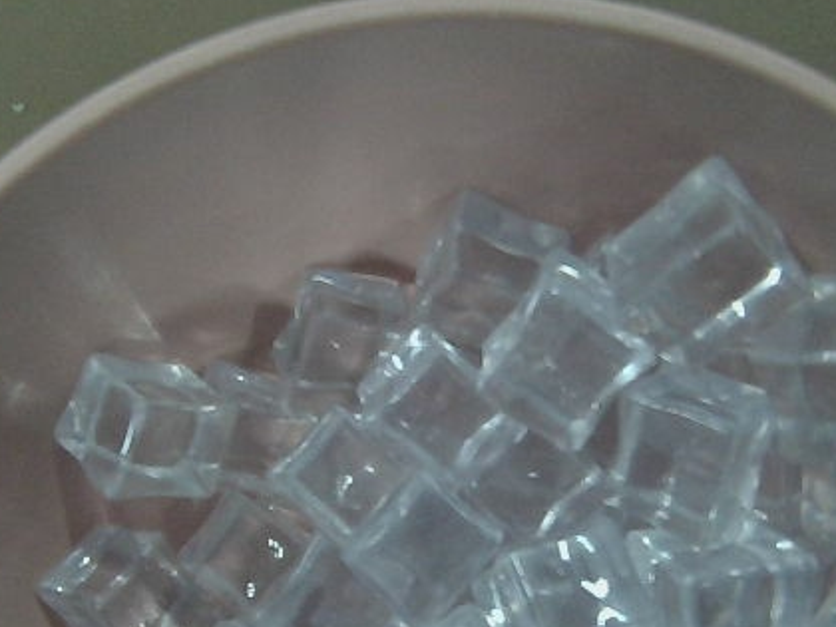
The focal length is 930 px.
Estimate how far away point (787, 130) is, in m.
0.133
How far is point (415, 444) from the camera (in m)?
0.164
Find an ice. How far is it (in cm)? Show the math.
Location: (144, 426)
Endpoints: (58, 420), (227, 441)
Apparent size = √((227 - 58)² + (441 - 420)²) = 170 px
Actual size ≈ 2.9 cm
Depth = focal length · actual size / apparent size = 930 · 2.9 / 170 = 15.9 cm
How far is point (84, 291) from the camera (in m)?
0.155
